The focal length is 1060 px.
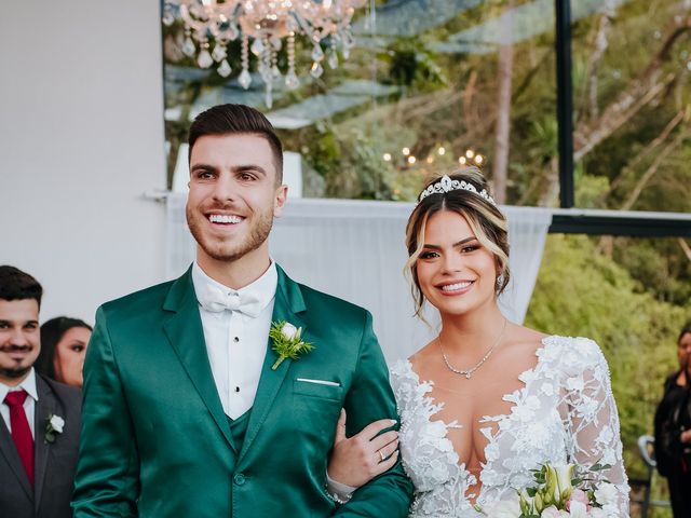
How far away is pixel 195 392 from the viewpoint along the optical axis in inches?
97.0

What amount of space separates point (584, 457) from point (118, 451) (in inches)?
52.1

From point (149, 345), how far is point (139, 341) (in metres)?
0.03

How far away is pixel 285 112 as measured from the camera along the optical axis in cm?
635

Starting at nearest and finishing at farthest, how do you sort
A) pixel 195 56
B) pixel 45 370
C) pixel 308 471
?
pixel 308 471 < pixel 45 370 < pixel 195 56

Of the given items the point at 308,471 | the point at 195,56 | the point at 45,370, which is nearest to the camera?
the point at 308,471

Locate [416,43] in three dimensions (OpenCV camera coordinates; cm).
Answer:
(45, -137, 669)

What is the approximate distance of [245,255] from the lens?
2.58m

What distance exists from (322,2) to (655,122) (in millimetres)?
2799

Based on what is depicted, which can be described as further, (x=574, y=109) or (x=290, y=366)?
(x=574, y=109)

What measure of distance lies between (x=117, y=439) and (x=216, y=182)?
65 centimetres

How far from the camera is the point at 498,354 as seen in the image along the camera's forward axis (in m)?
3.16

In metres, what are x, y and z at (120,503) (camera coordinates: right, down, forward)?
(-0.52, 0.57, 2.45)

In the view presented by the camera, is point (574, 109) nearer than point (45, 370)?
No

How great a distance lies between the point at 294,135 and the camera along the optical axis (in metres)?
6.38

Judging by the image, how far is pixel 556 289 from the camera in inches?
267

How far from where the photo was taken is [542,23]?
6973mm

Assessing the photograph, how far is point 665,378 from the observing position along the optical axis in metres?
6.87

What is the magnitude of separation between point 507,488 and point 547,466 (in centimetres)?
39

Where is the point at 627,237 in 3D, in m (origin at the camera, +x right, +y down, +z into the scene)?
(1.87, -0.14, 6.99)

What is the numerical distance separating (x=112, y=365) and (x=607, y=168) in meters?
5.16

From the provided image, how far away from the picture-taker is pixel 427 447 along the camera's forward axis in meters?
3.03

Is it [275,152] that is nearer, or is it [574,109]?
[275,152]
